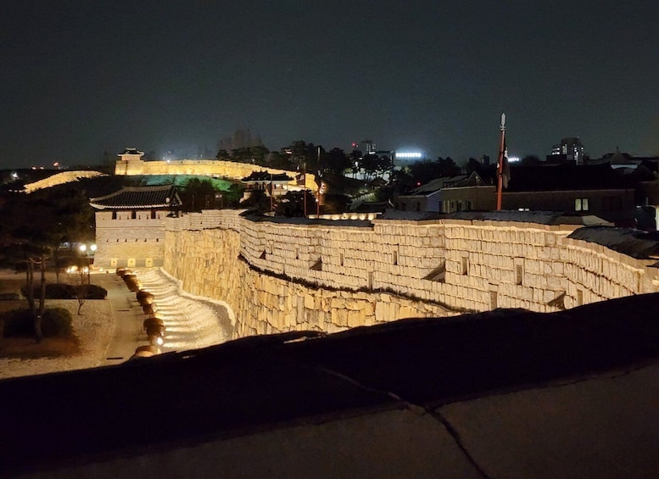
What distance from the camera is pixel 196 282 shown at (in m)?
40.4

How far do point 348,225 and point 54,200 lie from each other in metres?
27.6

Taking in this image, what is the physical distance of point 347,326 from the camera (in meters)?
15.2

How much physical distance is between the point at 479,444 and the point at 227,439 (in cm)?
90

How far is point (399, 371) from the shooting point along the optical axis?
2842 mm

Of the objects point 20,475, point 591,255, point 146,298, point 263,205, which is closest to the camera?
point 20,475

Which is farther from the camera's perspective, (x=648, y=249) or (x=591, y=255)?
(x=591, y=255)

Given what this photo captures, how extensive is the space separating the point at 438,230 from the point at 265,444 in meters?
9.73

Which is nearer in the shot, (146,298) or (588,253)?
(588,253)

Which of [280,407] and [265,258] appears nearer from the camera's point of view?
[280,407]

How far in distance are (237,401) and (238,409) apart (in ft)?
0.37

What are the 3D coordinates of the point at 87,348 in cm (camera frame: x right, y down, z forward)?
(-1015, 456, 2839)

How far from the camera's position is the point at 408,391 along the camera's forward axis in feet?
8.28

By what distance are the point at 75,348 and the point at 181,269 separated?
1898 centimetres

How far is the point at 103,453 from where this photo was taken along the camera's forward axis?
1.96 metres

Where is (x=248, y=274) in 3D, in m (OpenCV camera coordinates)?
(-2.82, 1.21, 23.44)

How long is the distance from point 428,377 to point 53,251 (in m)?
41.5

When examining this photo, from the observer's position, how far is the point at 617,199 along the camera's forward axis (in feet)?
101

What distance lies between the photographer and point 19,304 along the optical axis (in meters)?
37.8

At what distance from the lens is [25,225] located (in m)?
33.7

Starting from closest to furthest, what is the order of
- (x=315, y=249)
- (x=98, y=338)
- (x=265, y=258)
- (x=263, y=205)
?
(x=315, y=249) → (x=265, y=258) → (x=98, y=338) → (x=263, y=205)

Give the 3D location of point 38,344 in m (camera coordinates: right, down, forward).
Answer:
(-12.54, 4.53, 29.14)

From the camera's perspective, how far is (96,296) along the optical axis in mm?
40719
